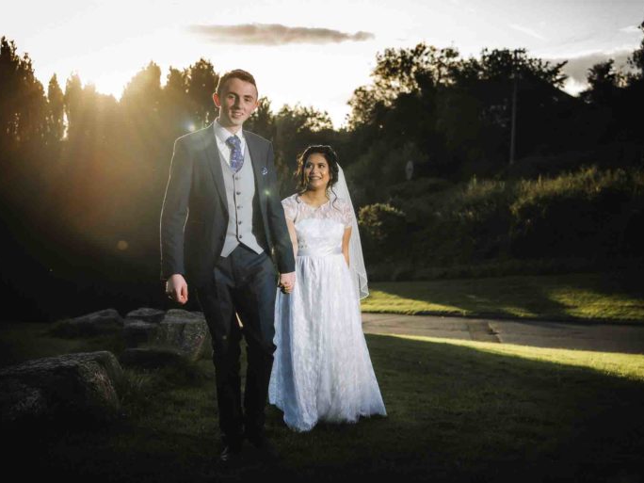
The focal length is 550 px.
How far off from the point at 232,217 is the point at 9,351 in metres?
6.14

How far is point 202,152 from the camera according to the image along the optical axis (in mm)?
3744

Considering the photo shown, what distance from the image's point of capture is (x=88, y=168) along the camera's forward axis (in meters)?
14.1

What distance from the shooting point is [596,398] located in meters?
5.88

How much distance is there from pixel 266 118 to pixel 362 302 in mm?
8419

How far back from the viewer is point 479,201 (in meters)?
29.2

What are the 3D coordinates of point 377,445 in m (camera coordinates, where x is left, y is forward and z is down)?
(-0.42, 4.26, 1.57)

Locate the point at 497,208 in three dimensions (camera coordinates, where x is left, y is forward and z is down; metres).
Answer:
(-8.88, 27.96, -1.67)

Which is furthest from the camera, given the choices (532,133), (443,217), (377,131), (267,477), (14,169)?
(377,131)

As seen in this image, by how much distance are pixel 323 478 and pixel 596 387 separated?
171 inches

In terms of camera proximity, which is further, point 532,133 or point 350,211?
point 532,133

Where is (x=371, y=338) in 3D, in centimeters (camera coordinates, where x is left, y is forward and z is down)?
(-98, 1096, 192)

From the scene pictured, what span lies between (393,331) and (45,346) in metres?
8.75

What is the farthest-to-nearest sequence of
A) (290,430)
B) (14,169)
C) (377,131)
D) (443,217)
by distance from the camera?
(377,131) → (443,217) → (14,169) → (290,430)

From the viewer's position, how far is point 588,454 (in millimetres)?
3987

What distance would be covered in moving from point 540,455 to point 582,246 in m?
21.9

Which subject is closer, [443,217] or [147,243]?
[147,243]

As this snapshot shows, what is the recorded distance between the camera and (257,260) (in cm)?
384

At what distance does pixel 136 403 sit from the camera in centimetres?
516

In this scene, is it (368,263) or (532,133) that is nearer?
(368,263)

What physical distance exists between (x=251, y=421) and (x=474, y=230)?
25.1 metres

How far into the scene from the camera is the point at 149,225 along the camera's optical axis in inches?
543

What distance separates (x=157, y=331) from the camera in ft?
24.1
